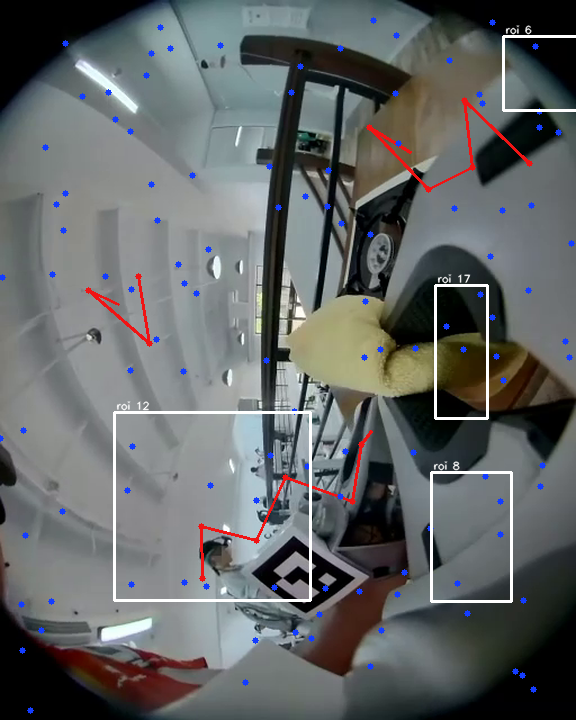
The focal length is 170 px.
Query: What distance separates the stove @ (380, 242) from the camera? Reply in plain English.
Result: The distance from the camera to the stove @ (380, 242) is 22.3 centimetres.
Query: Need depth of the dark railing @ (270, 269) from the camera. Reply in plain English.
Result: The depth of the dark railing @ (270, 269) is 60.7 centimetres.
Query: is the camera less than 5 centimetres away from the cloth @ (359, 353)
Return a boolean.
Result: False
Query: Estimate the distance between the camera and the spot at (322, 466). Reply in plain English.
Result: In camera coordinates, the spot at (322, 466) has a depth of 109.5 centimetres.
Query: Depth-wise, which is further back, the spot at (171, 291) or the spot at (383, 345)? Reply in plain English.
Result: Of the spot at (171, 291) and the spot at (383, 345), the one sitting further away is the spot at (171, 291).
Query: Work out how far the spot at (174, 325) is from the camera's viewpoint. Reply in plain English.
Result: From where the picture was taken, the spot at (174, 325) is about 390.4 centimetres away.
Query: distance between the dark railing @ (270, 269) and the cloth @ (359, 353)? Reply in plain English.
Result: The distance from the dark railing @ (270, 269) to the cloth @ (359, 353) is 63.9 centimetres.
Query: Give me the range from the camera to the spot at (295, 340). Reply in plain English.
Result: In camera coordinates, the spot at (295, 340) has a depth of 11.5 centimetres.
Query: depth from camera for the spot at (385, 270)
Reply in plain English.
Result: The camera's distance to the spot at (385, 270) comes out to 22.7 centimetres.
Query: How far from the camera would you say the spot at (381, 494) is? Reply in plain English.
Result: By my estimate, the spot at (381, 494) is 9.4 centimetres from the camera.
